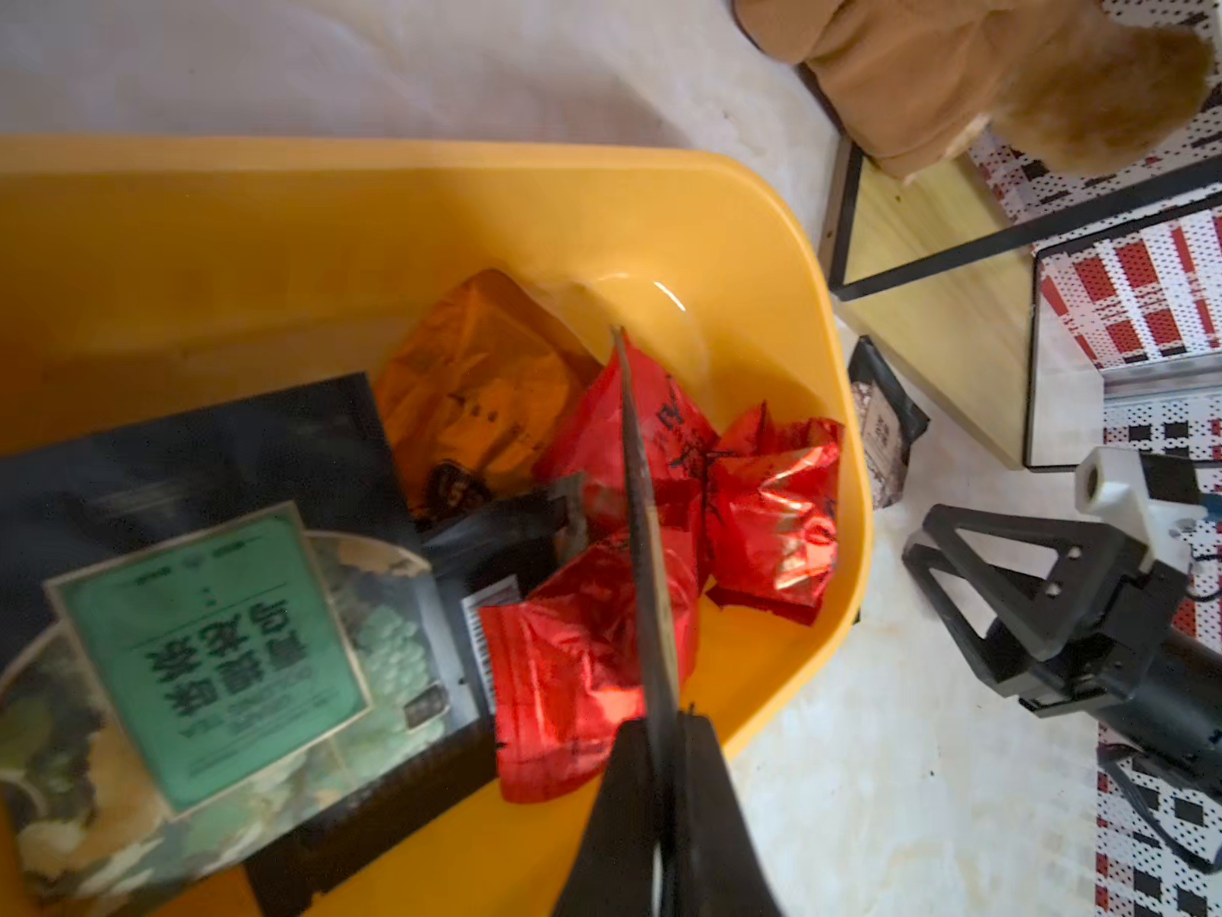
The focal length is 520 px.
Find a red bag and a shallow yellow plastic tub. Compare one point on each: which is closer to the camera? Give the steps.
Red bag: pixel (772, 466), depth ≈ 17.8 cm
Shallow yellow plastic tub: pixel (146, 275), depth ≈ 11.3 cm
Depths: 11.3 < 17.8
Closer: shallow yellow plastic tub
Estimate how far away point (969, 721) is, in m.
0.381
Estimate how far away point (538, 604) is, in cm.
13.8
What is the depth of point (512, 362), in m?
0.153
